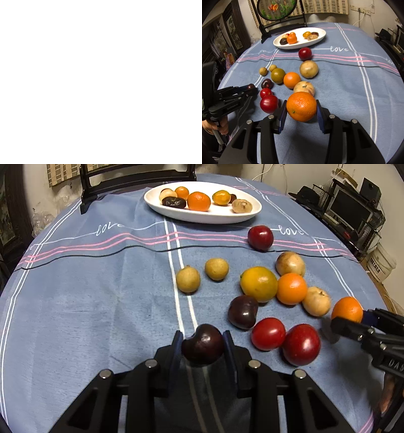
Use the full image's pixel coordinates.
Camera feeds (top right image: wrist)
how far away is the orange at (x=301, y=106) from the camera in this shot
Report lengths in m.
0.093 meters from the camera.
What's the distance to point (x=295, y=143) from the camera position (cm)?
10.4 centimeters.
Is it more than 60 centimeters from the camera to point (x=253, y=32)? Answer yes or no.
Yes.
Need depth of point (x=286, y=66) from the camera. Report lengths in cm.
Close to 23.6 centimeters.
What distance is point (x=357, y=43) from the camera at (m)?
Depth: 0.239 meters.
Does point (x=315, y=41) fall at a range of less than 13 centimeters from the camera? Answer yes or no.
No.
